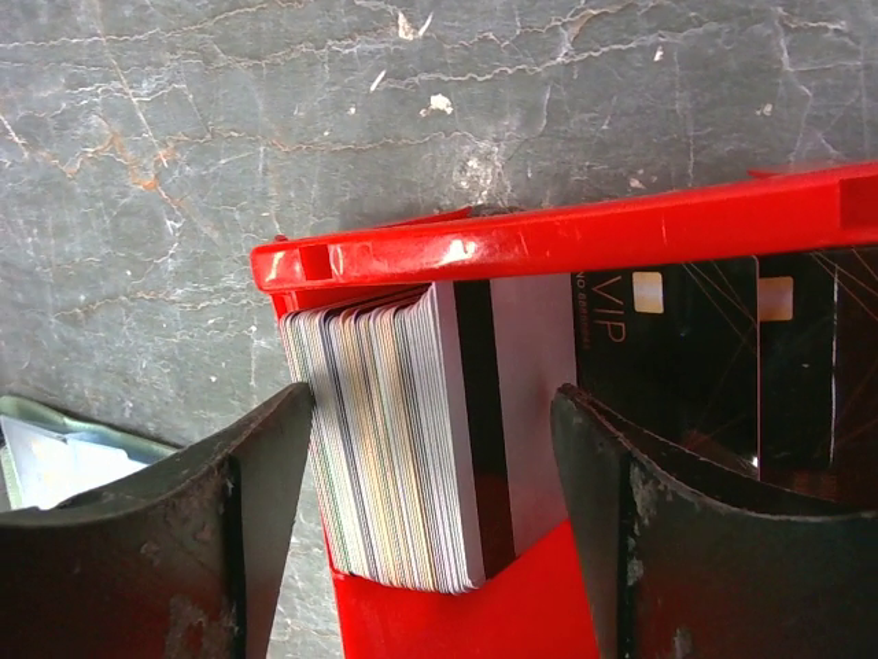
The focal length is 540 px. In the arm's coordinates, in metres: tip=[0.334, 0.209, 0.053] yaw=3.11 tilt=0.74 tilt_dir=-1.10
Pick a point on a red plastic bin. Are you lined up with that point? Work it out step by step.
Red plastic bin: at (528, 611)
Where the gripper would land, going straight down: (428, 395)
Error right in the image ≈ 0.032 m
Error up in the image ≈ -0.054 m
Image right, in the arm's axes = (cos(yaw), sin(yaw)) = (cos(3.11), sin(3.11)) = (-1.000, 0.032)
Image up, in the arm's axes = (-sin(yaw), cos(yaw)) = (-0.032, -1.000)
Move = error right × image right + error up × image up = 0.032 × (-1.000, 0.032) + (-0.054) × (-0.032, -1.000) = (-0.030, 0.055) m
New position = tip + move = (0.334, 0.209) + (-0.030, 0.055) = (0.304, 0.264) m
Distance to move = √((-0.030)² + 0.055²) = 0.063 m
Lined up (within 0.02 m)? 0.063 ≥ 0.02, so no
